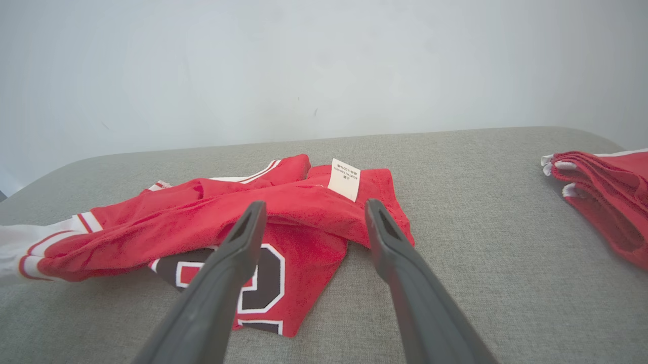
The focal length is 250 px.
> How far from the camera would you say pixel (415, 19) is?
Roughly 44.7 cm from the viewpoint.
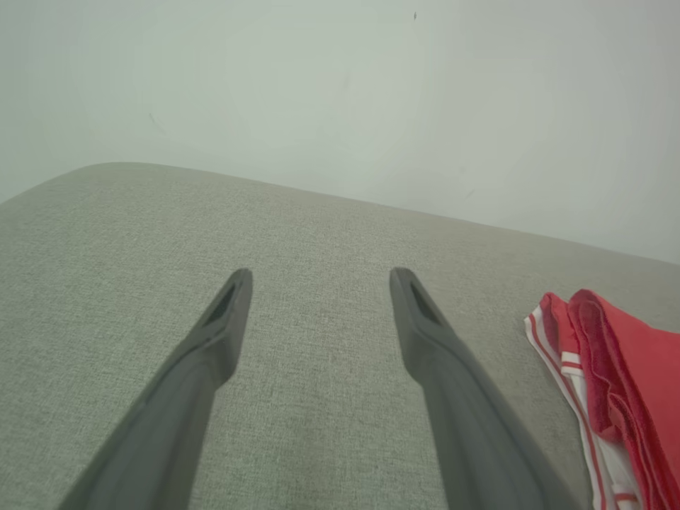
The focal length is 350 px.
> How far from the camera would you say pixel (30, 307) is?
Roughly 21.2 cm from the viewpoint.
